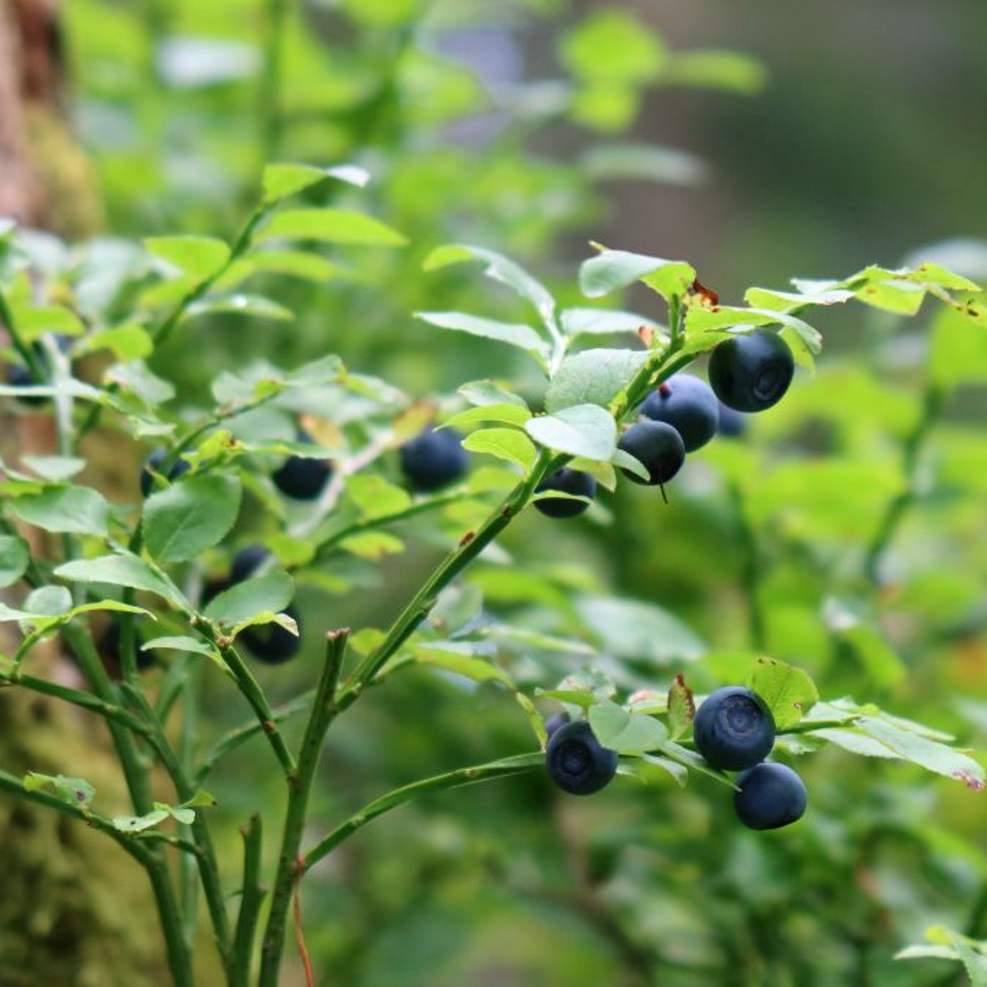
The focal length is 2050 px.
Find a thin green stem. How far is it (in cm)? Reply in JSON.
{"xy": [416, 792], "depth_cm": 19.6}
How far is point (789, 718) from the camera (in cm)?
18.7
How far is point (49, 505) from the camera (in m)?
0.195
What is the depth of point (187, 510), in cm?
19.4
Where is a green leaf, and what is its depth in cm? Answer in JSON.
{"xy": [331, 227], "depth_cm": 21.5}
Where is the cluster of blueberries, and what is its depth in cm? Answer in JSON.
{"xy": [716, 742], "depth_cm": 18.3}
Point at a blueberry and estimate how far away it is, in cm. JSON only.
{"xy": [752, 370], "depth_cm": 18.2}
